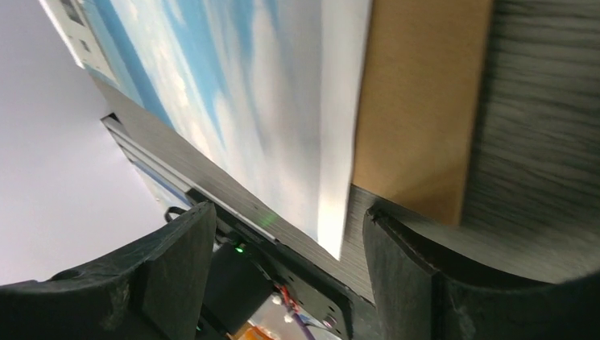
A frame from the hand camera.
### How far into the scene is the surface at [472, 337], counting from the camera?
0.060 meters.

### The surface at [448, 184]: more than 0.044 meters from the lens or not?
Yes.

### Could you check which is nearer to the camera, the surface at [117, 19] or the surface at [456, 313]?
The surface at [456, 313].

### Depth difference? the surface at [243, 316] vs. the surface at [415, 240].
0.176 meters.

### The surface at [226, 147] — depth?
0.216 meters.

